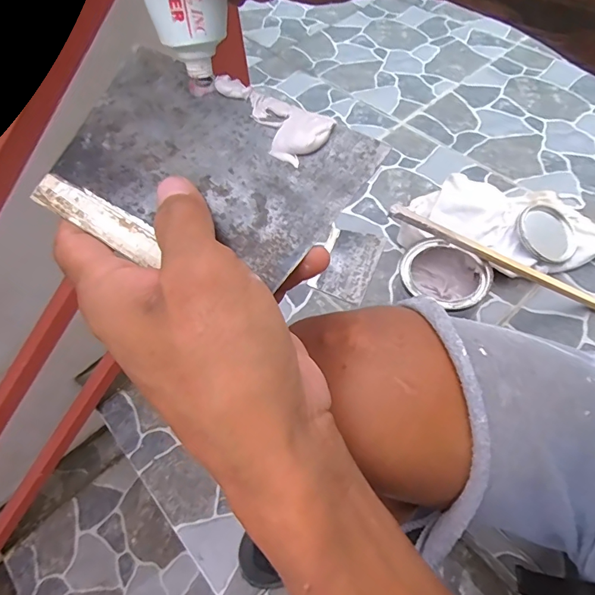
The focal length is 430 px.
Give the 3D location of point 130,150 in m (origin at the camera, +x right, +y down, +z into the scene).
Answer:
(-0.076, -0.066, 0.192)

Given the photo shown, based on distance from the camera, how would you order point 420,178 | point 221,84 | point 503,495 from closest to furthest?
point 221,84, point 503,495, point 420,178

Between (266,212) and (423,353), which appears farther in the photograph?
(423,353)

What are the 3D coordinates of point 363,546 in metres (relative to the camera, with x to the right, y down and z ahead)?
(0.023, 0.085, 0.146)

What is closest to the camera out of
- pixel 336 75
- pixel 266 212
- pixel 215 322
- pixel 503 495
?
pixel 215 322

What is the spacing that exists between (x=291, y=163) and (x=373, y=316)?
0.303 feet

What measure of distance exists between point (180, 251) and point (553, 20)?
239mm

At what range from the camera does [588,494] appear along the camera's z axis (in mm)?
272

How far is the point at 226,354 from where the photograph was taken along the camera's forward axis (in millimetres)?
128

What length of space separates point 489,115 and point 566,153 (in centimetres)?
15.9

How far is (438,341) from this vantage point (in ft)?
0.726

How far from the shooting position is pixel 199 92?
0.643ft

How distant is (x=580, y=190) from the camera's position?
711 mm

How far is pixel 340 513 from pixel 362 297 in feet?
1.636

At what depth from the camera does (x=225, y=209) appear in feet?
0.575

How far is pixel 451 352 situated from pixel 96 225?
17.7 cm

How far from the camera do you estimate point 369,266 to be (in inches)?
25.79

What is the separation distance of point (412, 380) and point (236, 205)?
0.377ft

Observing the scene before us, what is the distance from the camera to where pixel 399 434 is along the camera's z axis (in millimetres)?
197

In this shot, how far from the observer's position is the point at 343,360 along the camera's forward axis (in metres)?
0.208

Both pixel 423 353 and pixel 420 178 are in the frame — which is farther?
pixel 420 178

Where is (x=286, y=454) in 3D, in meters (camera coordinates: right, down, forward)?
(-0.003, 0.048, 0.132)

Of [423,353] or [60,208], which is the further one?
[423,353]
